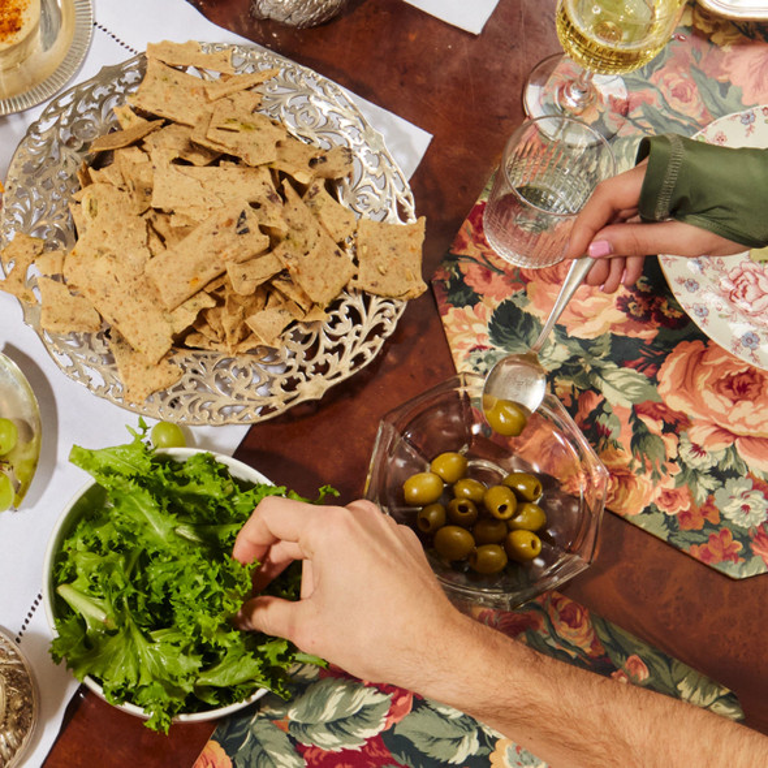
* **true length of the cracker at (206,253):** 0.071 metres
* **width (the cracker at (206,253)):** 0.030 metres
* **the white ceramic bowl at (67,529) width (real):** 0.152 metres
